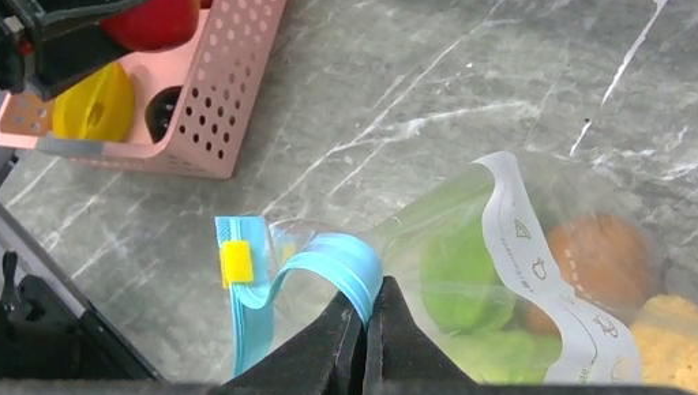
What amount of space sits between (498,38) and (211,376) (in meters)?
0.325

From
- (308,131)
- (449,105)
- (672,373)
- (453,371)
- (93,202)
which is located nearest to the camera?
(453,371)

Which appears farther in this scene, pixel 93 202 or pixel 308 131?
pixel 93 202

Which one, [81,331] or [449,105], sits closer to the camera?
[449,105]

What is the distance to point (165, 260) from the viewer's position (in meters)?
0.502

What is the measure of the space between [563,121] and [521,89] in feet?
0.133

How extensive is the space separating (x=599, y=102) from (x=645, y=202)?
75mm

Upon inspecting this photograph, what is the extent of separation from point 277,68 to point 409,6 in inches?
4.94

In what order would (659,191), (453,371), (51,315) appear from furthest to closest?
(51,315), (659,191), (453,371)

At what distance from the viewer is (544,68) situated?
402mm

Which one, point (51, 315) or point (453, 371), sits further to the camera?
point (51, 315)

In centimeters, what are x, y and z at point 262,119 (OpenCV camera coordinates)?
(-7.2, -6.6, 50.6)

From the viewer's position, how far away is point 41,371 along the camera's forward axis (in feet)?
1.480

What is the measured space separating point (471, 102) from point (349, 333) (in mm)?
342

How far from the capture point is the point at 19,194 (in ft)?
2.054

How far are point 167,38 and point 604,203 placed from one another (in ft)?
1.075

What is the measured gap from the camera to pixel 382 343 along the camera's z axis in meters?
0.095

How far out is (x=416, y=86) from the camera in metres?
0.446

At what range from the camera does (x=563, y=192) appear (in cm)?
36.4

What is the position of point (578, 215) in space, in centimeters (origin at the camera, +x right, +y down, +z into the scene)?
(13.8, 1.1, 34.6)

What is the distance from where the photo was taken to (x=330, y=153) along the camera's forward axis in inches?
18.17

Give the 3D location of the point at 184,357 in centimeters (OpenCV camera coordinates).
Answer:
(-12.5, 12.3, 45.9)

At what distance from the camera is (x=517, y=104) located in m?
0.403
